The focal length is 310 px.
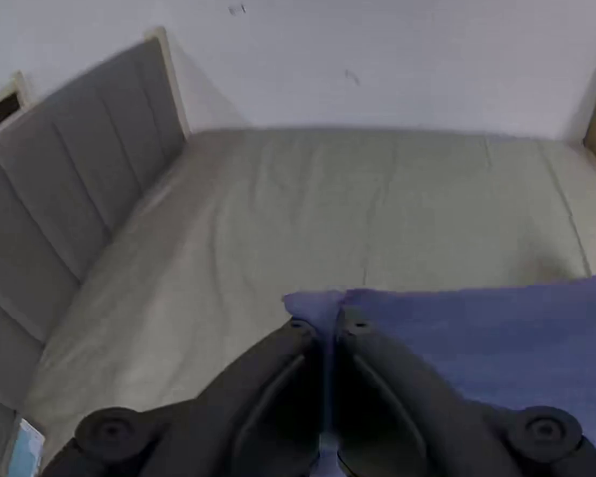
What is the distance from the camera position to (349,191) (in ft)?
2.318

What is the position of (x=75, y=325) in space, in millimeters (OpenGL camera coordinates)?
(-450, -195, -511)

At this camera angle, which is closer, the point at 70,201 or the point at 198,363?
the point at 198,363

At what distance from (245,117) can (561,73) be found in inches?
43.05

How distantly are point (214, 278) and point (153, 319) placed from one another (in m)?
0.140

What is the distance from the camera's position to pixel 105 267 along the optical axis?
0.611 metres

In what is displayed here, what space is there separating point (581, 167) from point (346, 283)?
0.868 metres

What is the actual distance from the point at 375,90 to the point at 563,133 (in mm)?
744

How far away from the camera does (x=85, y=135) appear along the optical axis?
549mm

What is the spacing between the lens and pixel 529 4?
0.514 metres

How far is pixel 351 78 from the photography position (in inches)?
31.96

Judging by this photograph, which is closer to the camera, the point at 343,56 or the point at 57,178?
the point at 57,178

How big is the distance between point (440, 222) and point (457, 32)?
56.2 cm

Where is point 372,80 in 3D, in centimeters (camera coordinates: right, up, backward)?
(21.9, 46.6, -80.4)

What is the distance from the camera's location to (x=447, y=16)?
2.024 feet

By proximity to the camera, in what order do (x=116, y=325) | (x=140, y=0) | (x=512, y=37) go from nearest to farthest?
(x=116, y=325), (x=512, y=37), (x=140, y=0)

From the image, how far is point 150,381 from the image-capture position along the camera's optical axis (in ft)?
1.440

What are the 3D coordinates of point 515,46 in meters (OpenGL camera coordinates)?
(0.646, 0.547, -0.623)

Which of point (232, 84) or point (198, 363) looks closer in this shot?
point (198, 363)

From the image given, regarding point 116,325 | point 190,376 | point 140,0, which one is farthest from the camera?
point 140,0

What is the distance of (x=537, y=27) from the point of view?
1.830ft

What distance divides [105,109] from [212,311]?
20.63 inches

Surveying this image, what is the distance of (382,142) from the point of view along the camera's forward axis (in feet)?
2.764
